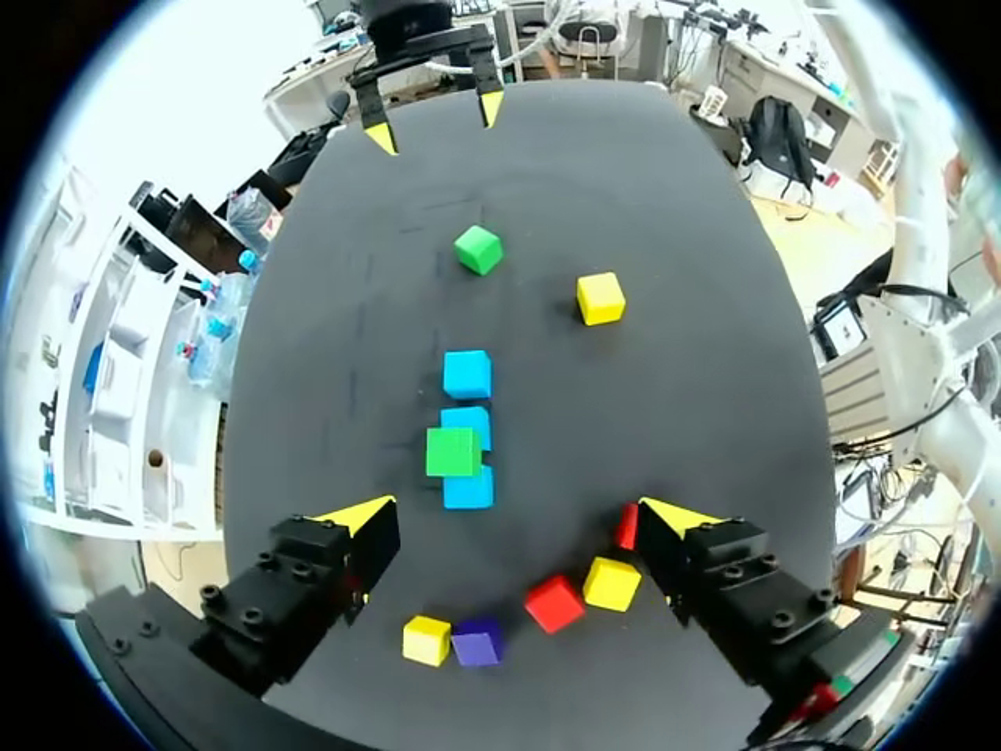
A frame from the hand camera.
gripper opening for the blue cube at 466,368 (millimeters)	35
the yellow cube at 599,293–the purple cube at 477,648 distance (millimeters)	286
which nearer the small green cube at 454,446 or the yellow cube at 599,293	small green cube
